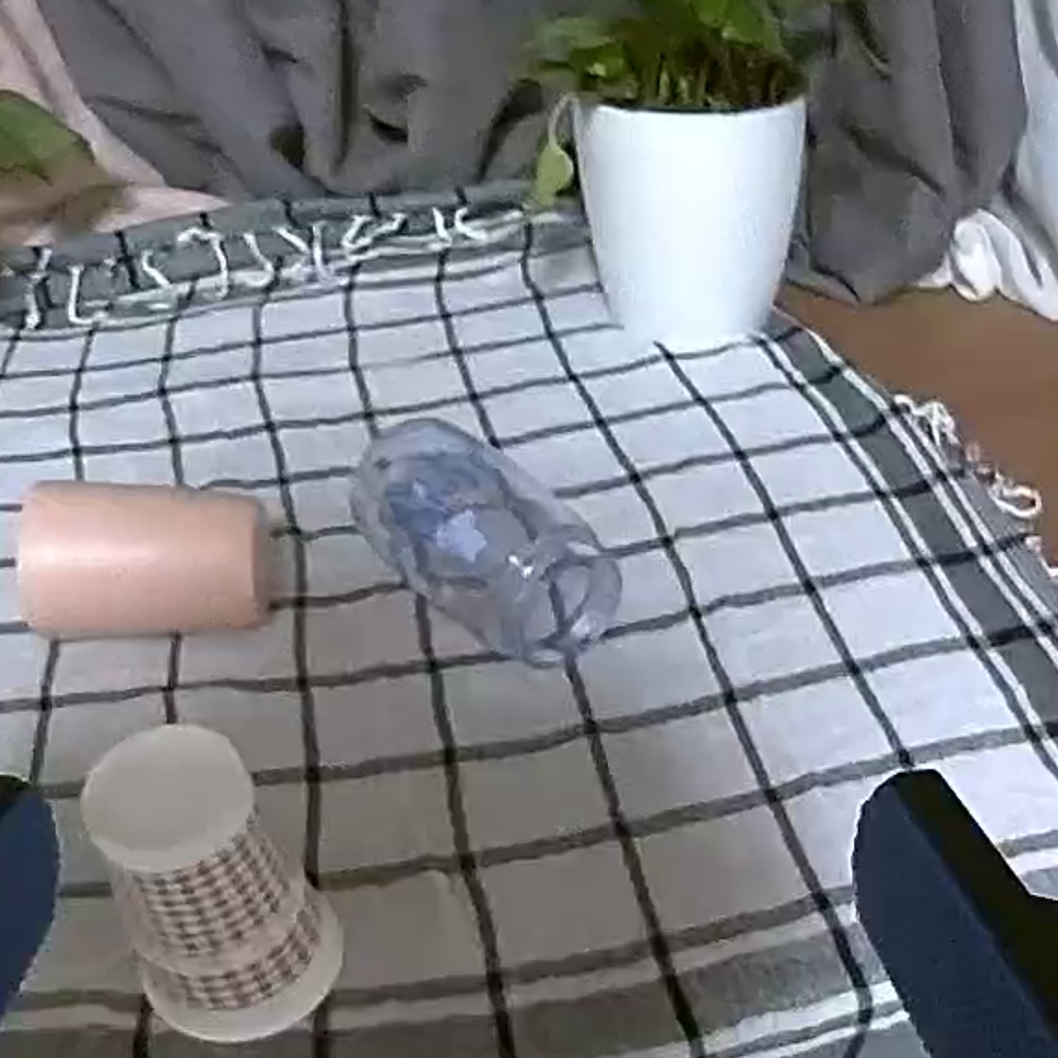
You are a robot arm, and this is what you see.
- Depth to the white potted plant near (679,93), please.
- 62.8 cm or so.
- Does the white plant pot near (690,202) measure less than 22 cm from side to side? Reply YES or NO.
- YES
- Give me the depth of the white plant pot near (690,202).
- About 62.0 cm.
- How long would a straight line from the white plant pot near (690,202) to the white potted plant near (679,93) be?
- 6.9 cm
